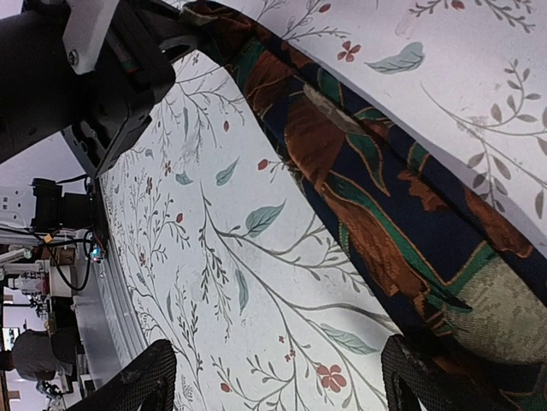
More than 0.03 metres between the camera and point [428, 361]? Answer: yes
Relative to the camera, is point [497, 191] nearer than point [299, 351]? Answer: yes
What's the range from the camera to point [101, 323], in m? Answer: 0.432 metres
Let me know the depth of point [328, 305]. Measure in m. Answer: 0.123 metres
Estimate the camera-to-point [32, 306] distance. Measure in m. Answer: 2.870 metres
